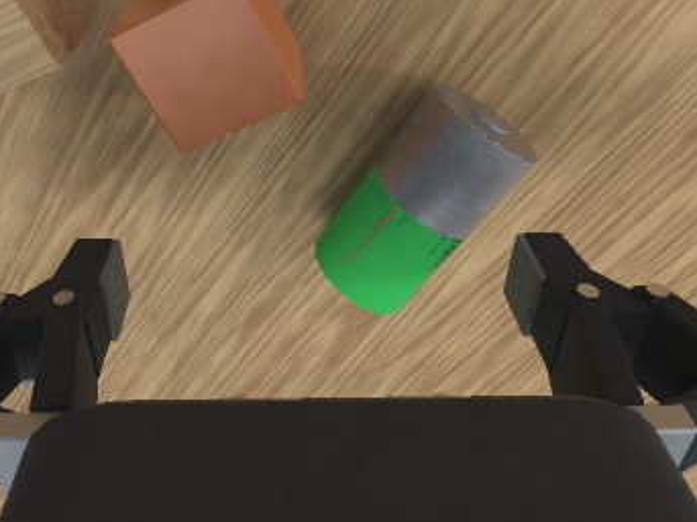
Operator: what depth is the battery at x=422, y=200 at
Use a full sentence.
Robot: The camera sees the battery at x=422, y=200 at a depth of 167 mm.
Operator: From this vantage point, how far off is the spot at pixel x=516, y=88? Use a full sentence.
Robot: The scene depth at the spot at pixel x=516, y=88 is 183 mm.
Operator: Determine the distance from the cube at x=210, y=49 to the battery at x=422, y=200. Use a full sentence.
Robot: The cube at x=210, y=49 and the battery at x=422, y=200 are 68 mm apart.
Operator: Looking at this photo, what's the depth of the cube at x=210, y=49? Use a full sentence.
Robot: The camera sees the cube at x=210, y=49 at a depth of 133 mm.
